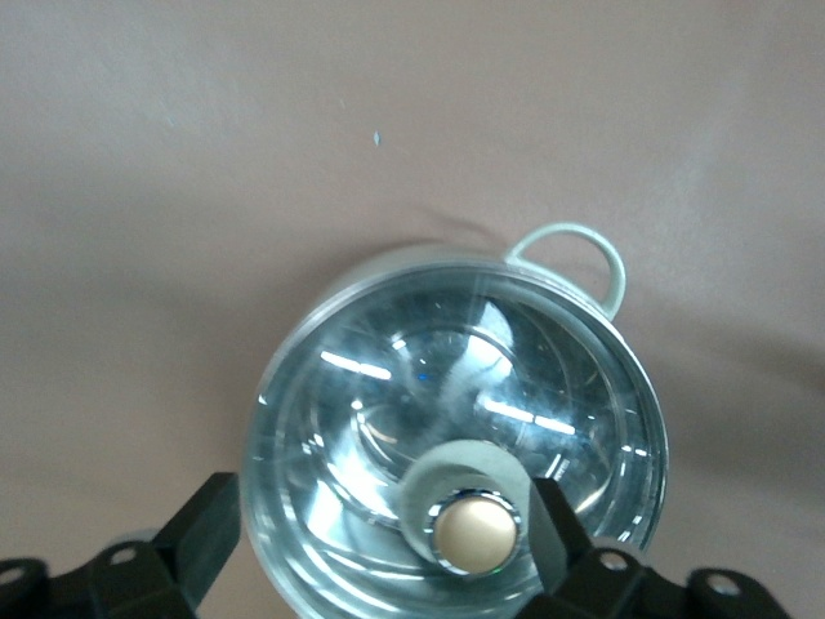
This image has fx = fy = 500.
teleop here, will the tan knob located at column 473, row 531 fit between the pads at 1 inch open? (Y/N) N
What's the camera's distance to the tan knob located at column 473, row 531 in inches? I'd say 9.0 inches.
